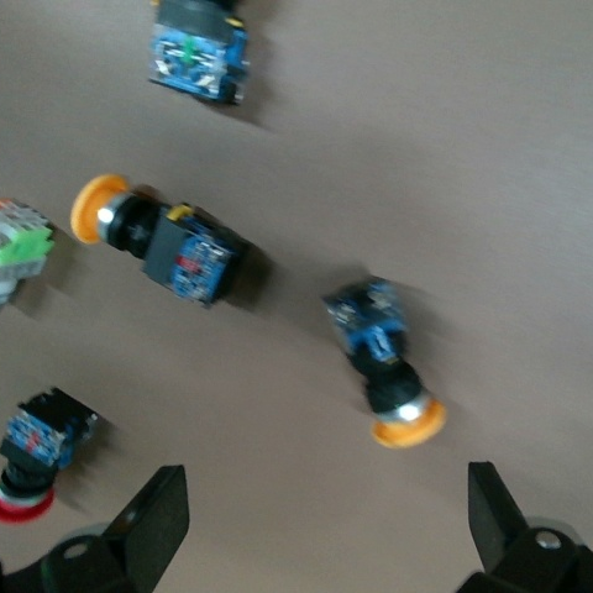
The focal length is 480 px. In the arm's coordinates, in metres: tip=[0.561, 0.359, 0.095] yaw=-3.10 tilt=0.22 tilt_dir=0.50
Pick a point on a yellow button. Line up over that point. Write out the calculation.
Yellow button: at (384, 358)
Where the gripper would land: (364, 392)
Error right in the picture ≈ 0.011 m
Error up in the picture ≈ 0.020 m
Picture right, in the arm's axes = (cos(yaw), sin(yaw)) = (cos(-3.10), sin(-3.10)) = (-0.999, -0.042)
Picture up, in the arm's axes = (-sin(yaw), cos(yaw)) = (0.042, -0.999)
Move = error right × picture right + error up × picture up = 0.011 × (-0.999, -0.042) + 0.020 × (0.042, -0.999) = (-0.010, -0.020) m
New position = tip + move = (0.561, 0.359) + (-0.010, -0.020) = (0.551, 0.339) m
Length of the move = √((-0.010)² + (-0.020)²) = 0.022 m
Already lined up (within 0.02 m)? 0.022 ≥ 0.02, so no
